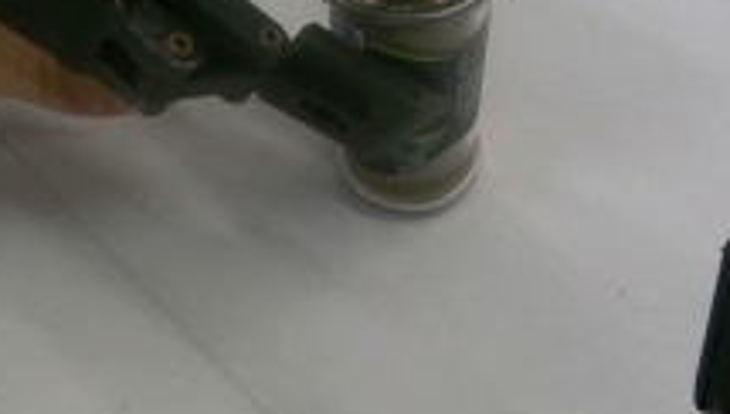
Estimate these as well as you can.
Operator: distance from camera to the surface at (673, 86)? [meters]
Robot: Looks like 0.241 m.
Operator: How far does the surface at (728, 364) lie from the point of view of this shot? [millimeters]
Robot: 94 mm, roughly.
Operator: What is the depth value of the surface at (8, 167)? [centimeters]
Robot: The surface at (8, 167) sits about 23.2 cm away.
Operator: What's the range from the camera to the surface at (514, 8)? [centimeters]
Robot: 26.4 cm.
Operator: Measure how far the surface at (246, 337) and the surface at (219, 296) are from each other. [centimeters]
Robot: Looks like 1.5 cm.
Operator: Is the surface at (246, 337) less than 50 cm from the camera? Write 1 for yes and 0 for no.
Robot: 1
